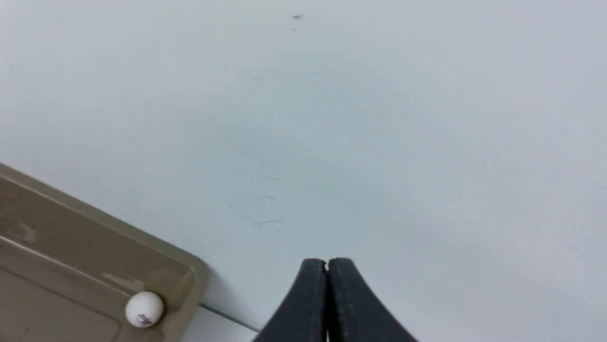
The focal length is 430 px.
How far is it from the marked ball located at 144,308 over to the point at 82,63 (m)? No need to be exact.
Around 0.30 m, point to point.

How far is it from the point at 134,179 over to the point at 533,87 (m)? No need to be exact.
Around 0.33 m, point to point.

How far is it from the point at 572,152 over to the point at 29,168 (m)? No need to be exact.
Around 0.46 m, point to point.

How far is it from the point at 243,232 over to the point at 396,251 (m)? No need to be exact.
Around 0.14 m, point to point.

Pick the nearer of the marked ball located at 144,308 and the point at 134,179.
That would be the point at 134,179.

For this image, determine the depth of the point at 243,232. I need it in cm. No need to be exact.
I'd estimate 41 cm.

